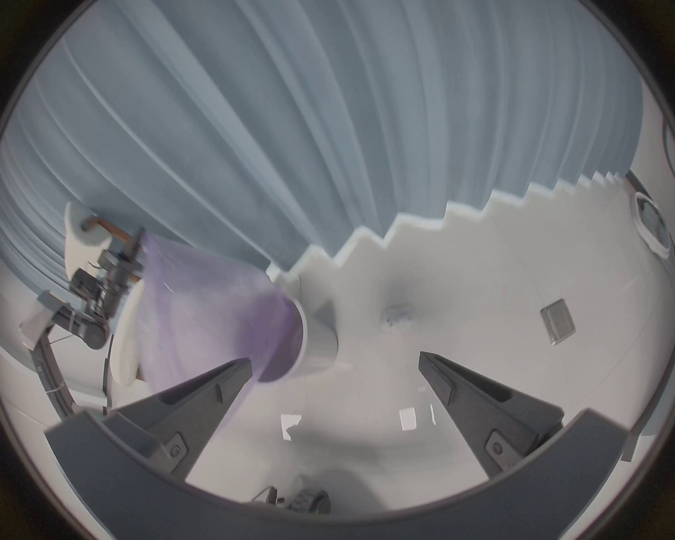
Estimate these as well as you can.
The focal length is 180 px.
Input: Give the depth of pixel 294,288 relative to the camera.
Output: 28.0 in or so.
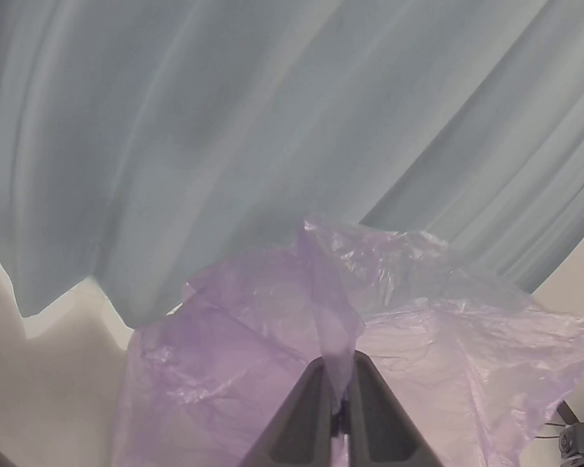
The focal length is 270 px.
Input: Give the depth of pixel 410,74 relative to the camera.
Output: 11.4 in or so.
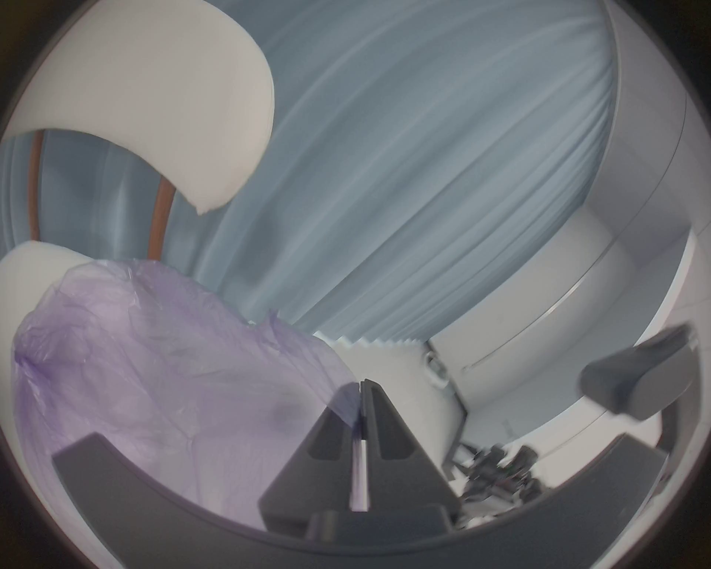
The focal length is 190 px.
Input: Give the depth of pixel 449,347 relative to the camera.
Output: 83.7 in or so.
